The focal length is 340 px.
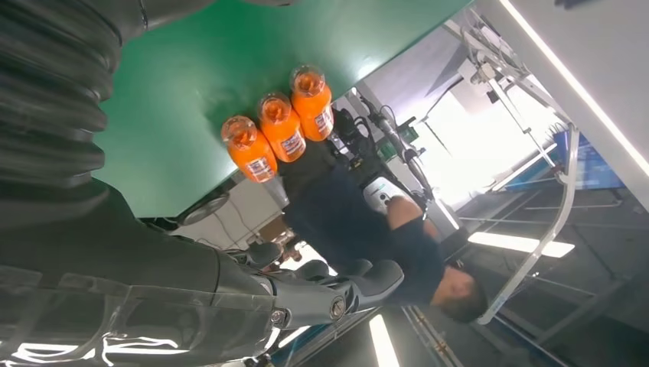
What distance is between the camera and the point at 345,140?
201.4cm

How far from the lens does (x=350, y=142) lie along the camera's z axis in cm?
200.2

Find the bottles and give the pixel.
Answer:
(279, 130)
